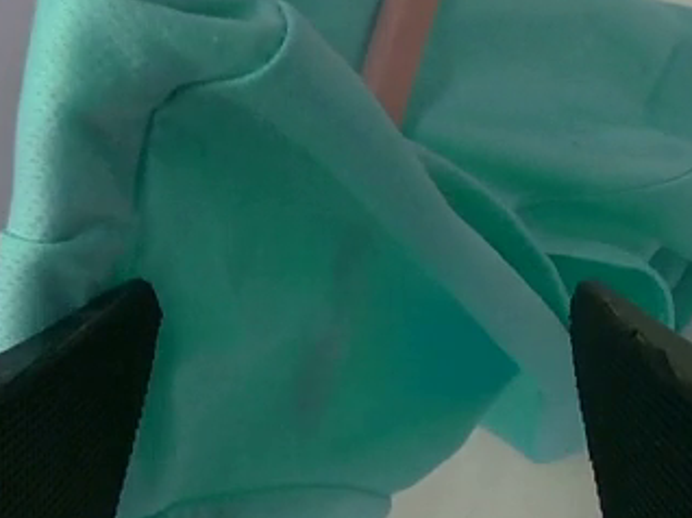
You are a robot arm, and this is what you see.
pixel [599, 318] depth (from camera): 128 millimeters
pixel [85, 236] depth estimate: 124 millimeters
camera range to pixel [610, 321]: 123 millimeters
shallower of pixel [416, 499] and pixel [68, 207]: Pixel [68, 207]
